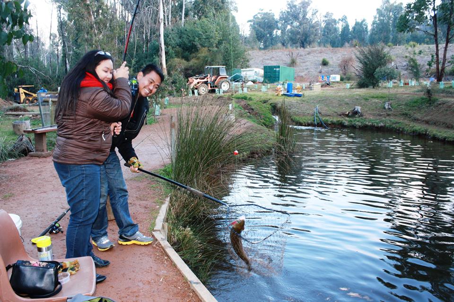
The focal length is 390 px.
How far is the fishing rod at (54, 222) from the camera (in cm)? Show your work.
Edge pixels: (39, 236), (70, 208)
Physical size ≈ 35.7 cm
Size in the image = √((70 − 39)² + (236 − 208)²) = 42 px
Distance = focal length × physical size ÷ size in the image = 390 × 35.7 ÷ 42 = 331.5 cm
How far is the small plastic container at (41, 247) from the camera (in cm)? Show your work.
Edge pixels: (42, 235), (42, 260)
Physical size ≈ 16.0 cm
Size in the image = 260 − 235 = 25 px
Distance = focal length × physical size ÷ size in the image = 390 × 16.0 ÷ 25 = 249.6 cm
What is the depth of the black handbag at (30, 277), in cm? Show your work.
Edge pixels: (5, 269), (59, 269)
Physical size ≈ 30.0 cm
Size in the image = 59 − 5 = 54 px
Distance = focal length × physical size ÷ size in the image = 390 × 30.0 ÷ 54 = 216.7 cm
